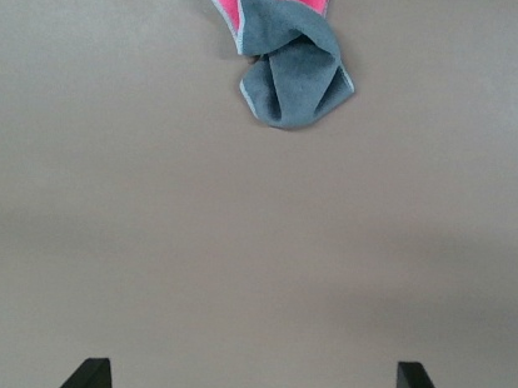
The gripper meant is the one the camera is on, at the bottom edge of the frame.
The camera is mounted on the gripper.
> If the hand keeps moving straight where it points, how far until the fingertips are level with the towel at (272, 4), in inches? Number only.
12.8
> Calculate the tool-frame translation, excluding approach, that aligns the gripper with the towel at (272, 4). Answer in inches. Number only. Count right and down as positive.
[-0.2, -8.1]
